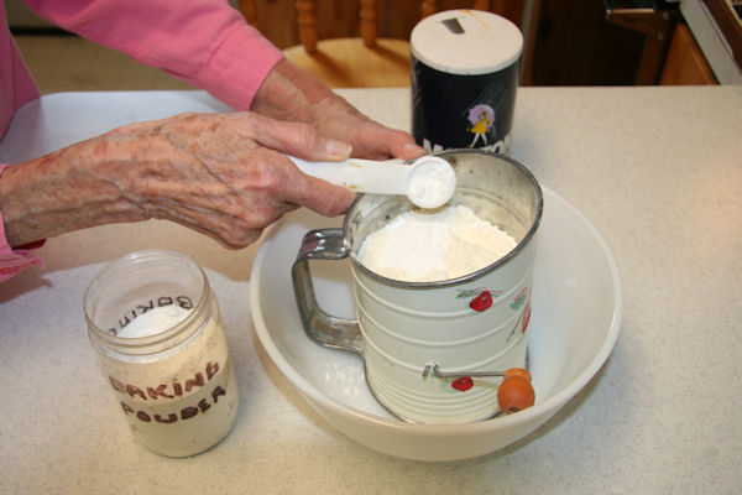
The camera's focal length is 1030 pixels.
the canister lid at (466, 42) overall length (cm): 8.3
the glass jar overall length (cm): 13.3
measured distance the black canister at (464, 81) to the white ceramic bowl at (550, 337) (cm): 19.4
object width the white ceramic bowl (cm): 24.4
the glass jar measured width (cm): 8.1
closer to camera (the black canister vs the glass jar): glass jar
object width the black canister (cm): 7.8
